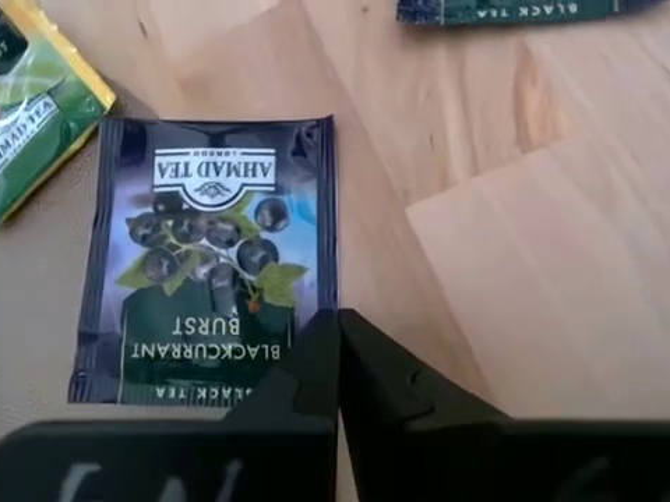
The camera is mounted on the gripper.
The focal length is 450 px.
[INFO] nearer to end effector the yellow-green packet at (x=11, y=105) vs the navy blackcurrant packet at (x=211, y=278): the navy blackcurrant packet
